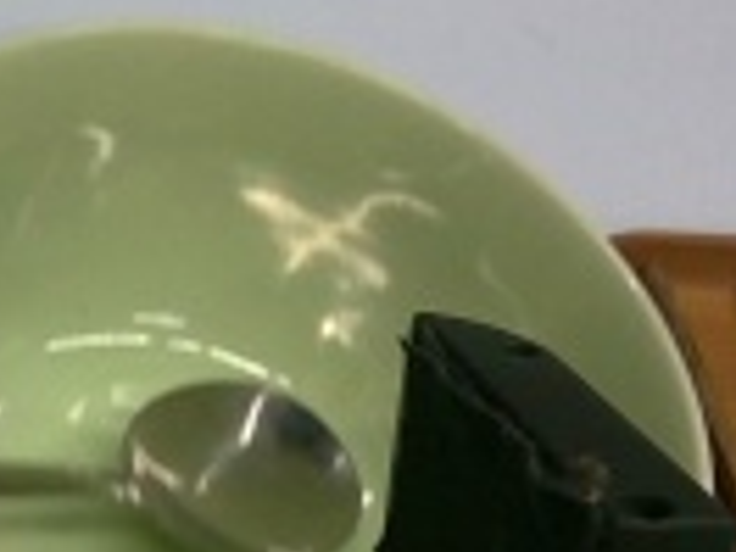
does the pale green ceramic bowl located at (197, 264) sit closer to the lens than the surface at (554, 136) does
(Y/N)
Y
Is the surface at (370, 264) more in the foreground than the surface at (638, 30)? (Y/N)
Y
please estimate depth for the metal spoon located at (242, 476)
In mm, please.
193 mm
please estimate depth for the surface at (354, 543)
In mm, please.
205 mm
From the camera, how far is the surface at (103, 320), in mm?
204 mm
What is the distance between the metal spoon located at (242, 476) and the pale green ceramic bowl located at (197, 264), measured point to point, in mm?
38 mm
